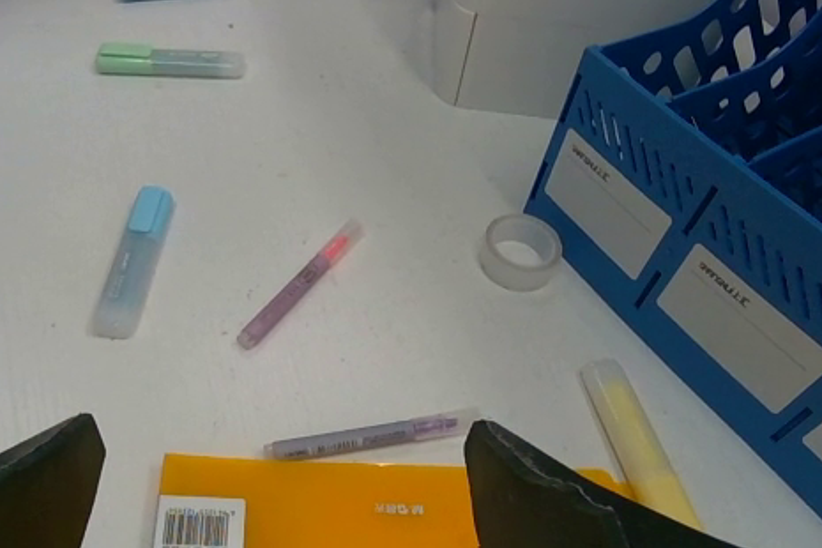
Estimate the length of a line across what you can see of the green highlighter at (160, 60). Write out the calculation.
True size ~ 11.7 cm
Opposite edges: (98, 58), (244, 63)
Apparent size = sqrt((244 - 98)**2 + (63 - 58)**2) = 146 px
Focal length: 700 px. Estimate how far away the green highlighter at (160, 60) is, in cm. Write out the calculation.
Depth = focal length * true size / apparent size = 700 * 11.7 / 146 = 56.1 cm
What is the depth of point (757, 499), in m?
0.365
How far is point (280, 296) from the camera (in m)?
0.422
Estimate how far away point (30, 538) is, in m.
0.114
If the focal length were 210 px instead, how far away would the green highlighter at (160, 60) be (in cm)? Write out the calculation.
Depth = focal length * true size / apparent size = 210 * 11.7 / 146 = 16.8 cm
